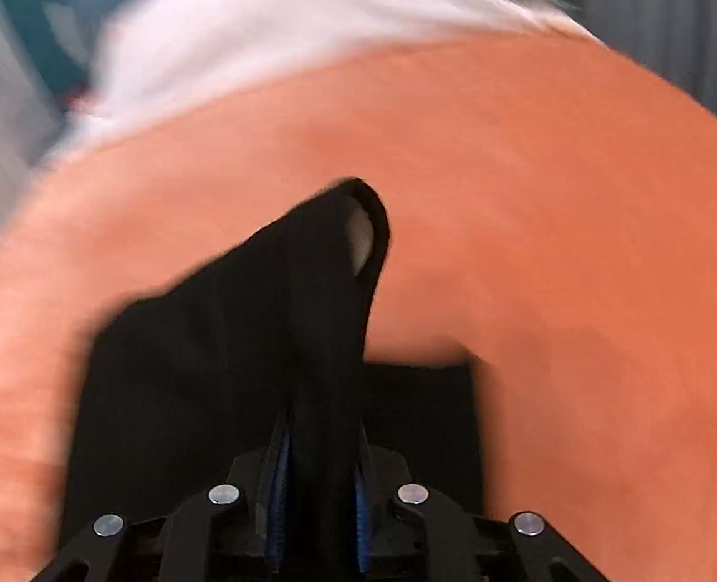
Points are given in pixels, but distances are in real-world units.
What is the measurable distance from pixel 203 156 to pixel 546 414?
646 millimetres

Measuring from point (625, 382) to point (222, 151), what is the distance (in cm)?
65.1

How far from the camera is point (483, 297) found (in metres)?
0.309

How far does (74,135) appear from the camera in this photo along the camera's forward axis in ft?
3.798

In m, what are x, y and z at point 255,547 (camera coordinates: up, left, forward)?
(-0.048, 0.018, 0.058)

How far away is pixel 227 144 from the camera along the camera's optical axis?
0.621 metres

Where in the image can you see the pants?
(259, 322)

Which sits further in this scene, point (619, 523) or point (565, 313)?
point (565, 313)

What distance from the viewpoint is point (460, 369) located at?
0.873 ft

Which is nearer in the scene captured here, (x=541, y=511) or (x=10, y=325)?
(x=541, y=511)

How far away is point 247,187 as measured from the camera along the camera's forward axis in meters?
0.504

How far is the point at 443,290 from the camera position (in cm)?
32.3

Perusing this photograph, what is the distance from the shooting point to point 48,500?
24.7 cm

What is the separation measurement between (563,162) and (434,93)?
28.0 centimetres

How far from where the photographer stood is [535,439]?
0.226 metres

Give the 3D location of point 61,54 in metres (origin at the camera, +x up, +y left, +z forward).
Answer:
(1.305, 1.480, 1.258)

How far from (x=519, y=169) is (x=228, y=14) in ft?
2.738

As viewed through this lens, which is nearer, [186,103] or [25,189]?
[186,103]
